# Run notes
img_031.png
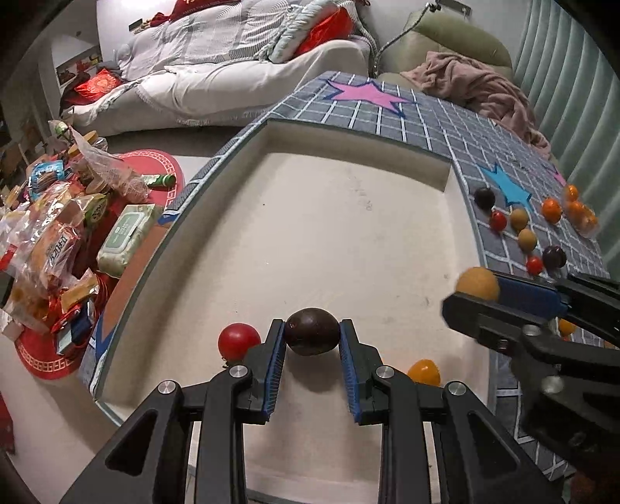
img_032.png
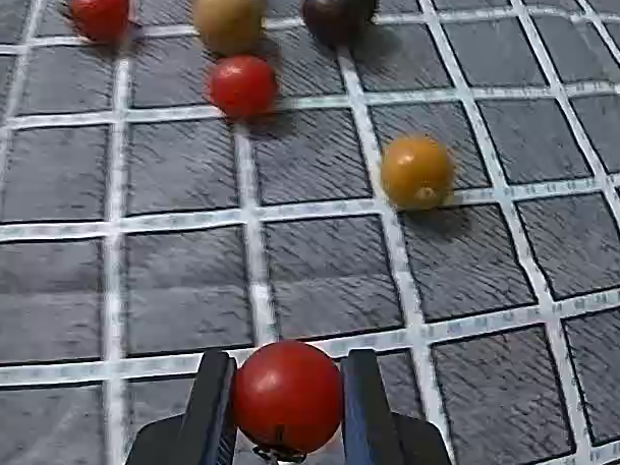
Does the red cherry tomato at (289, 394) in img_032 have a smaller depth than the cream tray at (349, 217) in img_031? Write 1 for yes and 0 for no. 1
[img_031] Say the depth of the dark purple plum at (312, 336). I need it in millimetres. 109 mm
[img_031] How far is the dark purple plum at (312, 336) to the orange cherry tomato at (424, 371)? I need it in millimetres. 68 mm
